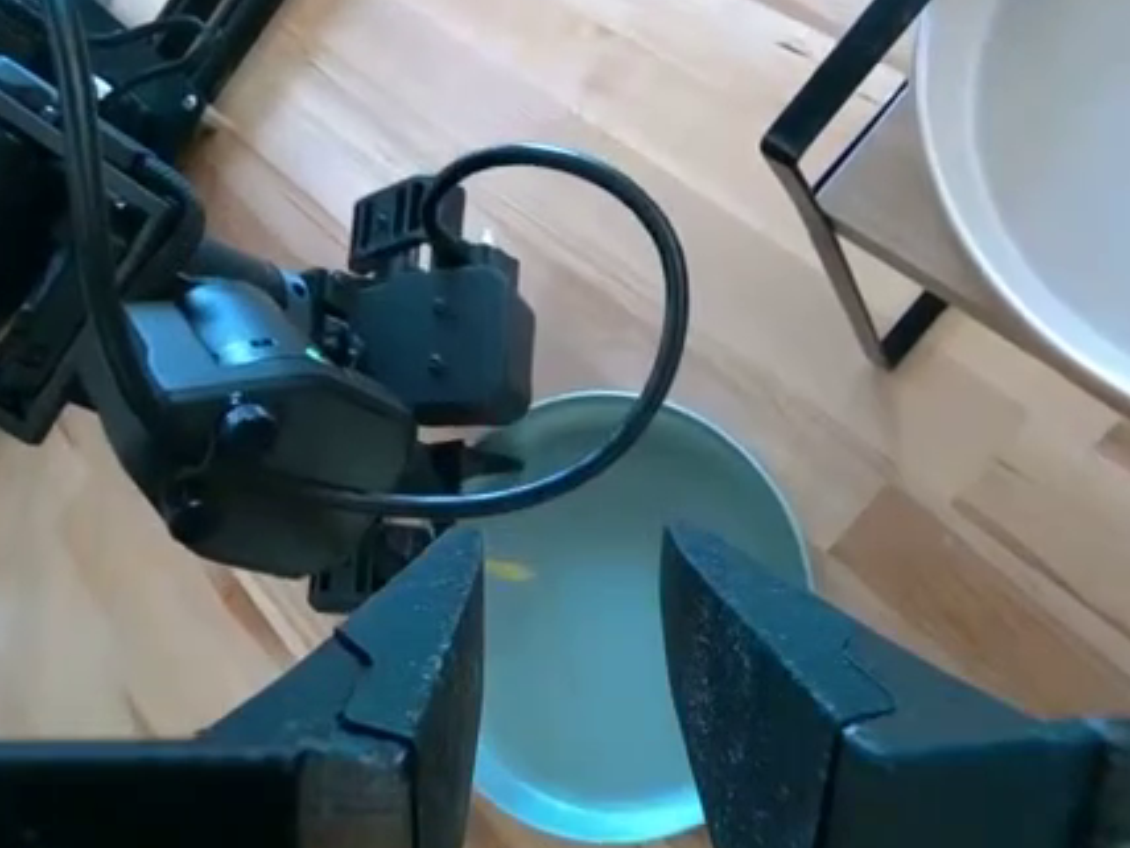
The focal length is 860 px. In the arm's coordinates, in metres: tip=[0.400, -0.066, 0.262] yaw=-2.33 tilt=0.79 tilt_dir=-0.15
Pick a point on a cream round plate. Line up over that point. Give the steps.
Cream round plate: at (1118, 59)
Spot straight below the gripper: (863, 616)
Error right in the image ≈ 0.087 m
Error up in the image ≈ 0.122 m
Image right, in the arm's axes = (cos(yaw), sin(yaw)) = (cos(-2.33), sin(-2.33)) = (-0.688, -0.725)
Image up, in the arm's axes = (-sin(yaw), cos(yaw)) = (0.725, -0.688)
Move = error right · image right + error up · image up = 0.087 · (-0.688, -0.725) + 0.122 · (0.725, -0.688) = (0.029, -0.147) m
Goal = tip + move = (0.400, -0.066) + (0.029, -0.147) = (0.429, -0.213) m
Distance to move = √(0.029² + (-0.147)²) = 0.150 m
Lined up already (within 0.02 m)? 0.150 ≥ 0.02, so no
